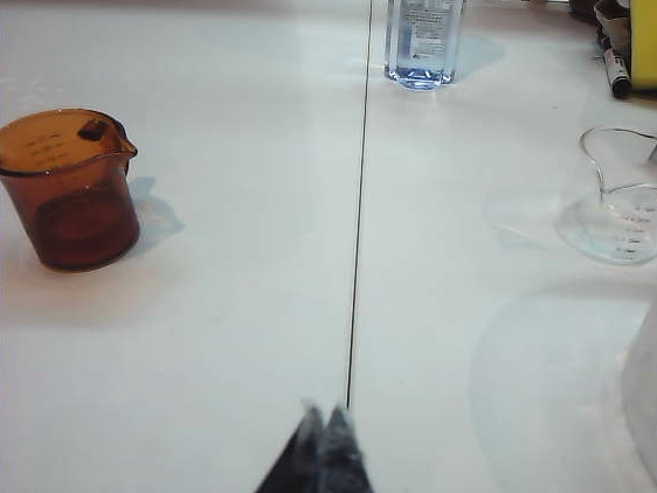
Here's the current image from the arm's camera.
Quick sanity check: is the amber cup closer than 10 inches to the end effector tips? Yep.
